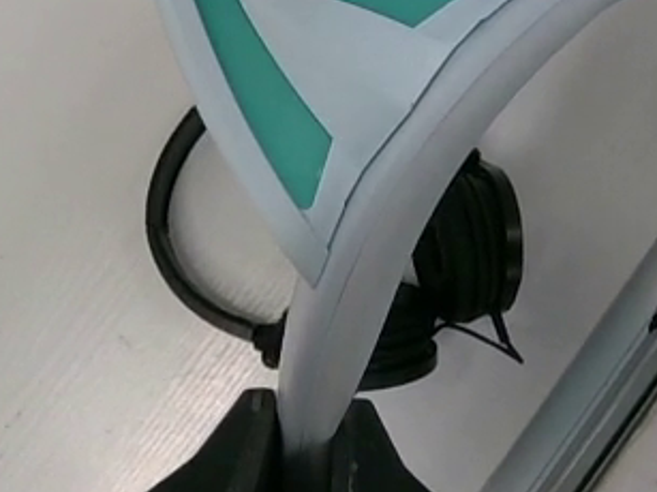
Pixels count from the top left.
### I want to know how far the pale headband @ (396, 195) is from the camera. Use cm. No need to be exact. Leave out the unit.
11

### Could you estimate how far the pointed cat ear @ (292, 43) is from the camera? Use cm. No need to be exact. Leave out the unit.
11

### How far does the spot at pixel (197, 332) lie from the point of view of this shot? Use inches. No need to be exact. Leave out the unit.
16

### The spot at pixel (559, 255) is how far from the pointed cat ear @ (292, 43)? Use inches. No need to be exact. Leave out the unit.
13

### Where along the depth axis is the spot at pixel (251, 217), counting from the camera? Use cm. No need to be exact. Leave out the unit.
41

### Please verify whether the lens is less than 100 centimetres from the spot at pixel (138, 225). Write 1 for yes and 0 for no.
1

